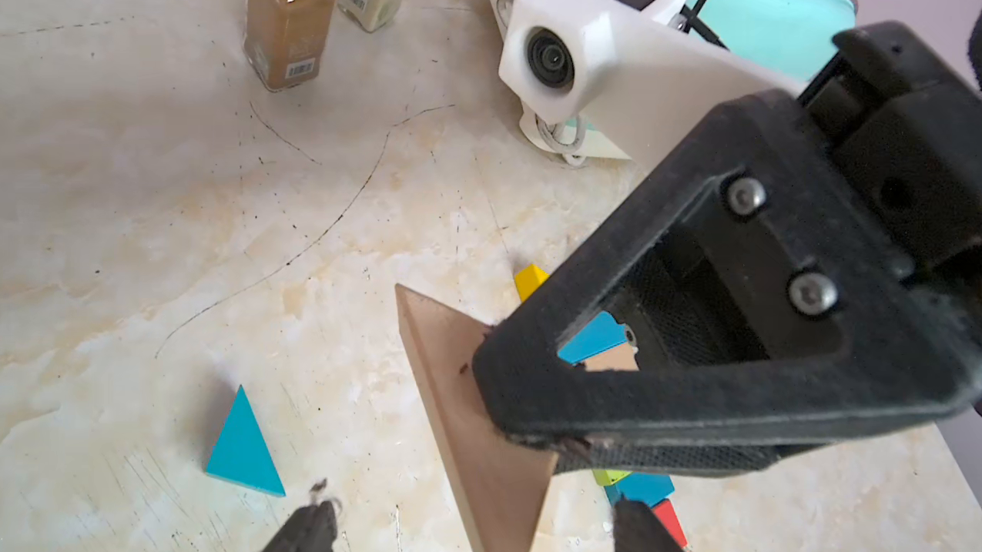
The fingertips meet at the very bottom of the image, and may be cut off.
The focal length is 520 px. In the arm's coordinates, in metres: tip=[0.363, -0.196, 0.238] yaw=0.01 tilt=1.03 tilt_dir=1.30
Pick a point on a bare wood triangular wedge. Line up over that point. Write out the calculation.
Bare wood triangular wedge: at (480, 439)
Where the gripper would land: (463, 534)
Gap right in the image ≈ -0.002 m
Gap up in the image ≈ 0.013 m
Image right, in the arm's axes = (cos(yaw), sin(yaw)) = (cos(0.01), sin(0.01)) = (1.000, 0.010)
Image up, in the arm's axes = (-sin(yaw), cos(yaw)) = (-0.010, 1.000)
Move = gap right × image right + gap up × image up = -0.002 × (1.000, 0.010) + 0.013 × (-0.010, 1.000) = (-0.002, 0.013) m
Goal = tip + move = (0.363, -0.196) + (-0.002, 0.013) = (0.361, -0.183) m
Length of the move = √((-0.002)² + 0.013²) = 0.013 m
Already lined up (within 0.02 m)? 0.013 < 0.02, so yes
